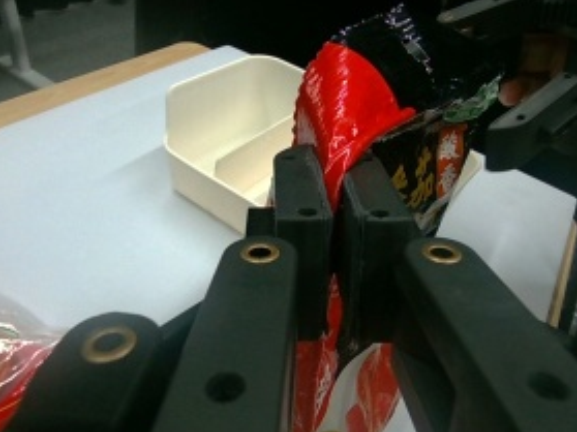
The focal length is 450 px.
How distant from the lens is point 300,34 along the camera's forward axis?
128.5 centimetres

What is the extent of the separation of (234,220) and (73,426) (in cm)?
31.9

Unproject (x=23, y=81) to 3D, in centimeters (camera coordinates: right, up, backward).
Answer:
(-99.8, 50.8, -168.2)

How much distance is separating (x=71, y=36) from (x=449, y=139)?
91.76 inches

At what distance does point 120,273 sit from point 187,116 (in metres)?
0.146

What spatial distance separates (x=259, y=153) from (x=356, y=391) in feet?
0.943

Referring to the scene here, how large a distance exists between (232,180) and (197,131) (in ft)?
0.209

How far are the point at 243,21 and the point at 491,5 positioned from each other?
1.323 m

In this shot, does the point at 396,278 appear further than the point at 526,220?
No

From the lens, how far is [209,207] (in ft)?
1.241

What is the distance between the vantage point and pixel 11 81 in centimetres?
171.4

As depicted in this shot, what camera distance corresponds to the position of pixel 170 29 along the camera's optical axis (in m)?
1.463

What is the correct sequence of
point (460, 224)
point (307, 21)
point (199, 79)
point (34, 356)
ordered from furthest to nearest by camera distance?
point (307, 21) → point (460, 224) → point (199, 79) → point (34, 356)

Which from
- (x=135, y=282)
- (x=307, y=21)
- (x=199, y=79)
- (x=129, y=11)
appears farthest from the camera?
(x=129, y=11)

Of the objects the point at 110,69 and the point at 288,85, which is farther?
the point at 110,69

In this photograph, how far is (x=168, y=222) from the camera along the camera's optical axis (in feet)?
1.242

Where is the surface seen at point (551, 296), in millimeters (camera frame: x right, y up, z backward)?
(225, -69, -382)

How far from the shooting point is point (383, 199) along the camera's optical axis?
88 millimetres

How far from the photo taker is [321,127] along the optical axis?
112 millimetres

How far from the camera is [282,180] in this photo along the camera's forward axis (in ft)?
0.323

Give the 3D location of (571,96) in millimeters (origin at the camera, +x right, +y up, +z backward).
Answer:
(106, 45, -164)

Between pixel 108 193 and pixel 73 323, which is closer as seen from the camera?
pixel 73 323

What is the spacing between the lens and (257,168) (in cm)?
41.1
